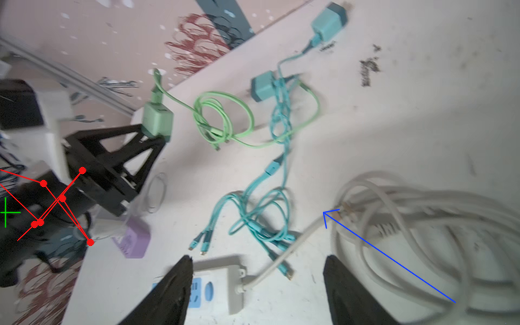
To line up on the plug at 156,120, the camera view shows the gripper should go up.
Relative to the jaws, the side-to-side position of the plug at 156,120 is 13.7 cm to the left.
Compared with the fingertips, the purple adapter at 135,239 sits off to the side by 26.6 cm to the left.
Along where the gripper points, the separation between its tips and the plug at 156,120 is 18.3 cm.
